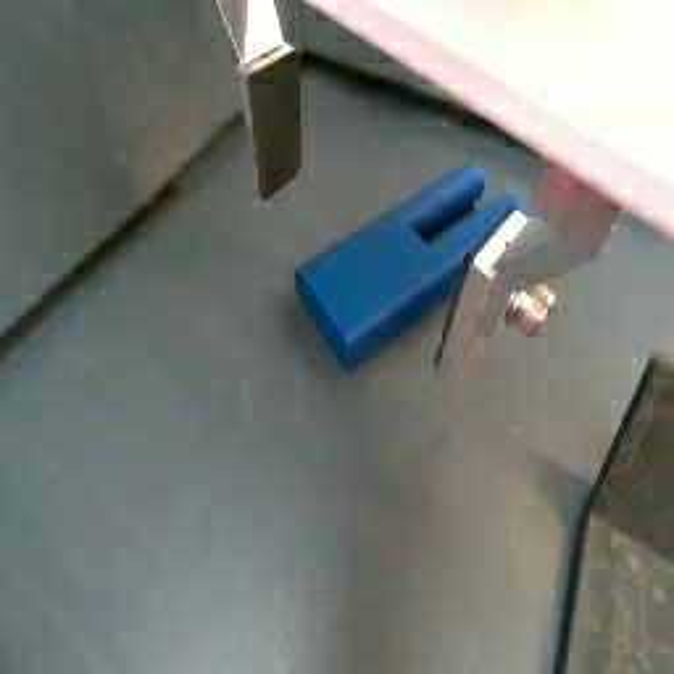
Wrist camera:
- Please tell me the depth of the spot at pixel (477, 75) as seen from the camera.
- 72 mm
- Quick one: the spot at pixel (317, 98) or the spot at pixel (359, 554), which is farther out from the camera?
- the spot at pixel (317, 98)
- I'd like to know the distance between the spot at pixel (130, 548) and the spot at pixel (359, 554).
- 72 mm
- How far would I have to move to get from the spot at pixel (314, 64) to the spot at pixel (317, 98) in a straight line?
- 31 mm
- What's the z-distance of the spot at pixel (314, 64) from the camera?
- 275 mm
